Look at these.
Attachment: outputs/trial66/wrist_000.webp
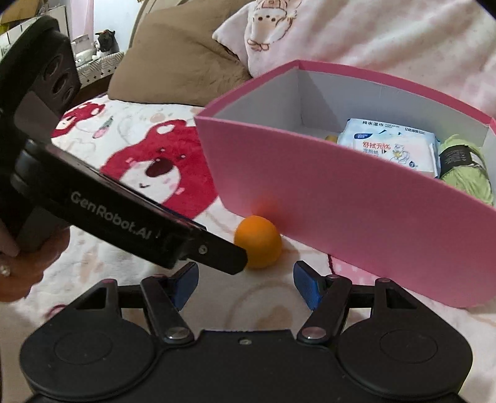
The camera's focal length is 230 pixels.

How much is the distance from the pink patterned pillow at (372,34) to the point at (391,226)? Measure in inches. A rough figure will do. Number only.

12

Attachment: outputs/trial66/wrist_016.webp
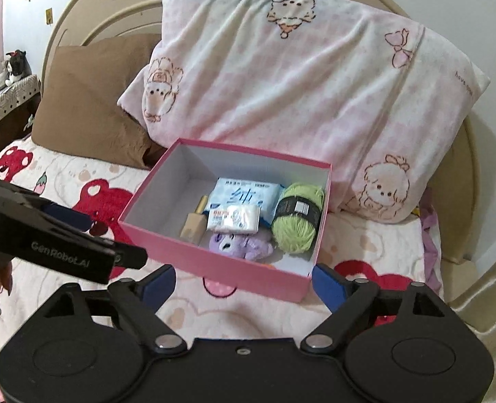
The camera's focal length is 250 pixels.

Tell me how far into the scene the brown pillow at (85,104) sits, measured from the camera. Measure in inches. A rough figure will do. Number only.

22

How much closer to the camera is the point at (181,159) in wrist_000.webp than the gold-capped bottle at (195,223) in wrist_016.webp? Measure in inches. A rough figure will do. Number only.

4

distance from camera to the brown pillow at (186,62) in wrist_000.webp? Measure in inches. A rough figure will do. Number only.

16

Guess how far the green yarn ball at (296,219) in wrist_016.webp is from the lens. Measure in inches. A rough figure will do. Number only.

15

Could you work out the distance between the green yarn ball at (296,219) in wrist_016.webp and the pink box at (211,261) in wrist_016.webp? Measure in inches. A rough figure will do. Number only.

6

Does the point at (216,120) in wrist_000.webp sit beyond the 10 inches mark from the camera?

No

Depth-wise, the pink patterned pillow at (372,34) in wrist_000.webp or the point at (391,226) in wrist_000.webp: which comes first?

point at (391,226) in wrist_000.webp

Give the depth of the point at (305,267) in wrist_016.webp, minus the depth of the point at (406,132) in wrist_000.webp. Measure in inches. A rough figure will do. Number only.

7

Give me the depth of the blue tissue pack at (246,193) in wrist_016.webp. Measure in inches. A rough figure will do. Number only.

17

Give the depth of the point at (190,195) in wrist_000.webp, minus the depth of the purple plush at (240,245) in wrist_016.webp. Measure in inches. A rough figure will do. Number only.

-5

